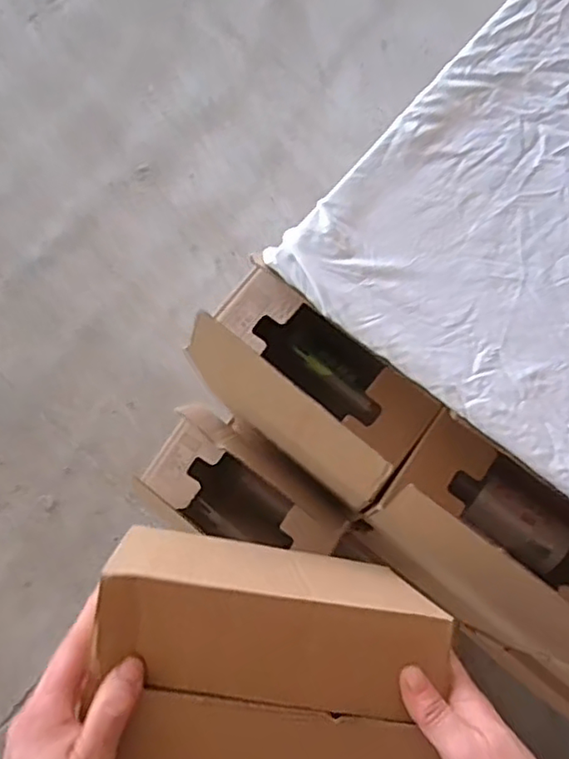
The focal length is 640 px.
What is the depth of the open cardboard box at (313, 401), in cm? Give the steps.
Edge pixels: (197, 315), (396, 471)
Actual size ~ 25.1 cm
Size in the image = sqrt((396 - 197)**2 + (471 - 315)**2) = 253 px
Depth = focal length * actual size / size in the image = 640 * 25.1 / 253 = 63.5 cm
